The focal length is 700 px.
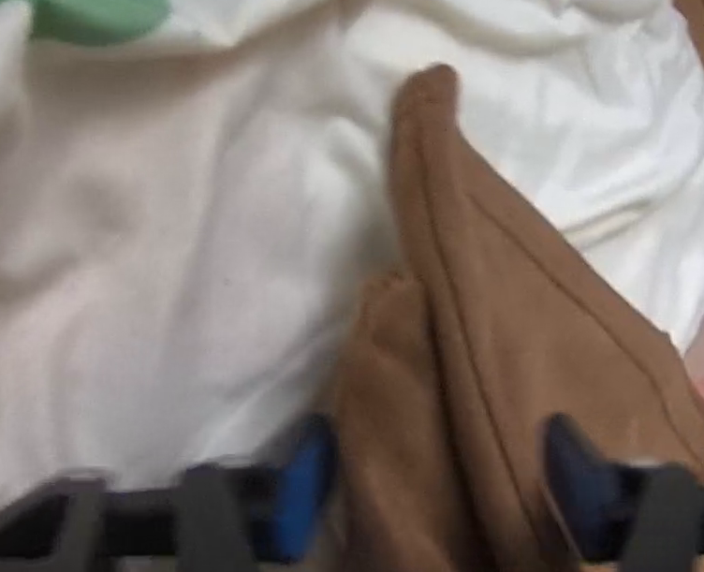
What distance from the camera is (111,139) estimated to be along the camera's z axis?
12.7 cm

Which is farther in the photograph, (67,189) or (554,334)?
(554,334)

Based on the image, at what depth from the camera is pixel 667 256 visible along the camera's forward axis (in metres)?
0.322

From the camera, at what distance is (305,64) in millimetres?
162

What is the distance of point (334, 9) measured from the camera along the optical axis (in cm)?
16.0

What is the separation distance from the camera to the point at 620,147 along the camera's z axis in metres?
0.278

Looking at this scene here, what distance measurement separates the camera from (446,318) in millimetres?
138

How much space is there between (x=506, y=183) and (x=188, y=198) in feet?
0.354

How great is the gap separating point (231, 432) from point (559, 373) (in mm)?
102

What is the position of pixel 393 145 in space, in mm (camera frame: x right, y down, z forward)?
(10, -35, 170)

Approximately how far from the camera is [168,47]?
0.377 feet

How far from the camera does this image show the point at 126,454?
133mm

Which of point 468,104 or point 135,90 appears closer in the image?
point 135,90

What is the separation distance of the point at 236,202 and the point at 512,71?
0.408ft

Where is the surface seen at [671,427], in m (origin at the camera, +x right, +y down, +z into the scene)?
(0.133, 0.061, 0.265)

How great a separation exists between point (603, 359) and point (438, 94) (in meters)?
0.115

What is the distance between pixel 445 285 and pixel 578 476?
50 mm

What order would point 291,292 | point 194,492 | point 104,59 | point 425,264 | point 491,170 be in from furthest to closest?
point 491,170 → point 291,292 → point 425,264 → point 104,59 → point 194,492

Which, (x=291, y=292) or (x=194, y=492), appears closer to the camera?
(x=194, y=492)

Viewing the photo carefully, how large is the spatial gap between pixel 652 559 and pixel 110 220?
4.37 inches

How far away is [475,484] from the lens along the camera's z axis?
0.425 feet

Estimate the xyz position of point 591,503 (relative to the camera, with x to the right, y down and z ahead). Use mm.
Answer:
(36, 34, 99)

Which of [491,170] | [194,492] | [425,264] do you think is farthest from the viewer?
[491,170]
